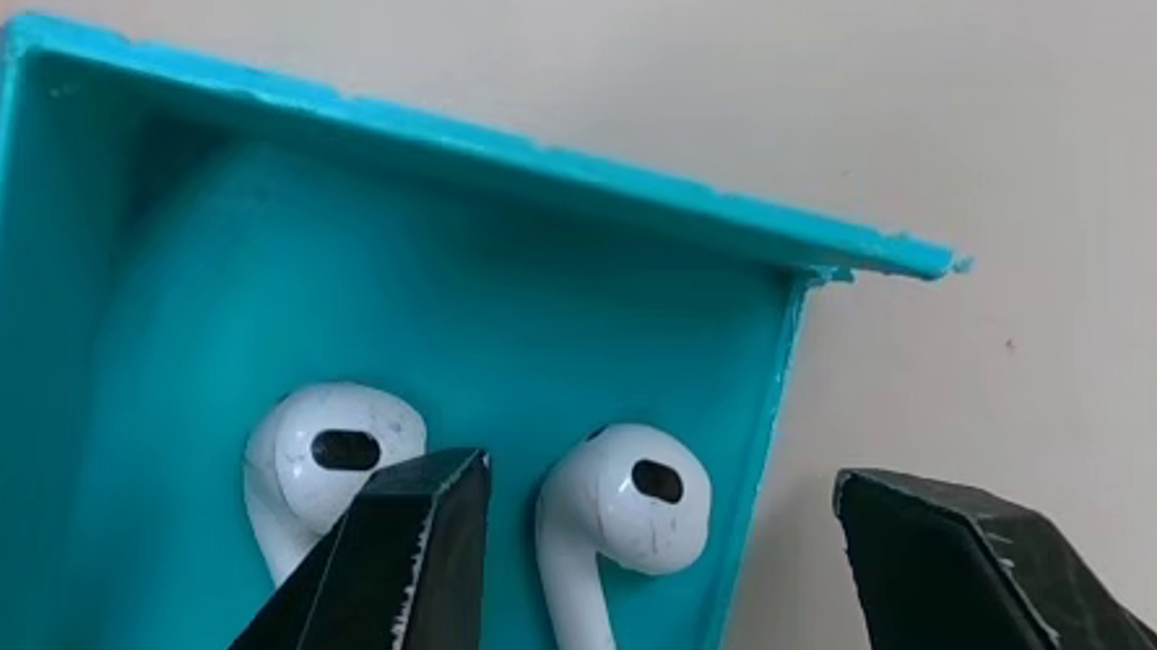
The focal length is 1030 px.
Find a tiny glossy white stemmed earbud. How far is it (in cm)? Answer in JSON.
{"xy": [627, 497], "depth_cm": 10.3}
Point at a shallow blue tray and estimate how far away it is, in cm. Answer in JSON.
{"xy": [206, 235], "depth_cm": 10.0}
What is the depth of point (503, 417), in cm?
10.9
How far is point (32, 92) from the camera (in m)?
0.071
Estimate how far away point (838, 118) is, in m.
0.112
